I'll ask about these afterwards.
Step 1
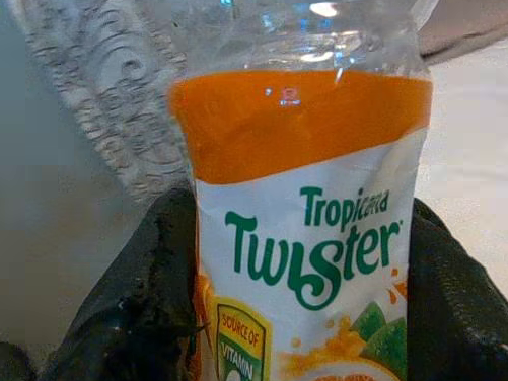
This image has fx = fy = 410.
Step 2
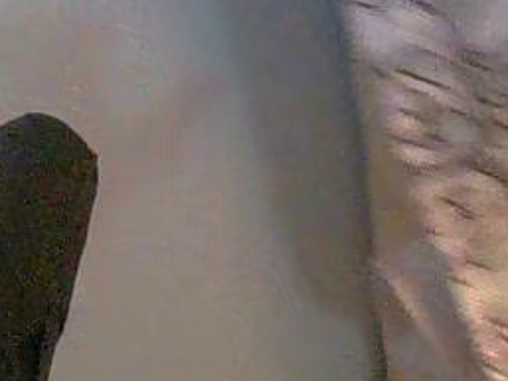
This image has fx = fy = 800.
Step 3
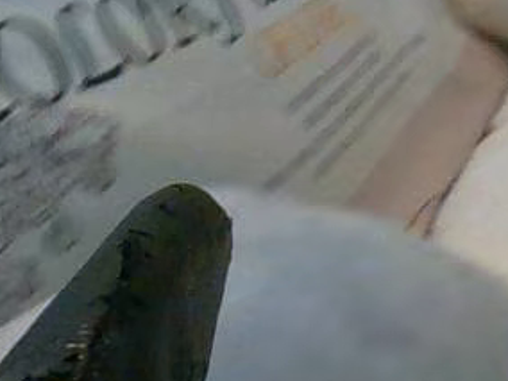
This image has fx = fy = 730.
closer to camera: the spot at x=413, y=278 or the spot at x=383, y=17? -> spot at x=413, y=278
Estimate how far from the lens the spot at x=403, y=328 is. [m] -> 0.303
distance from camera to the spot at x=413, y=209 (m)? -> 0.638
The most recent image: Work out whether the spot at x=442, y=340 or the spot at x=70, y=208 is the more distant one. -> spot at x=70, y=208
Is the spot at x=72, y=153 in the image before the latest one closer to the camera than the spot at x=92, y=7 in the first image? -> Yes
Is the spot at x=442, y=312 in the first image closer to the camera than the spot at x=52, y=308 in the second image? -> Yes
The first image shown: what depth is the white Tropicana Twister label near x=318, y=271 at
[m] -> 0.059
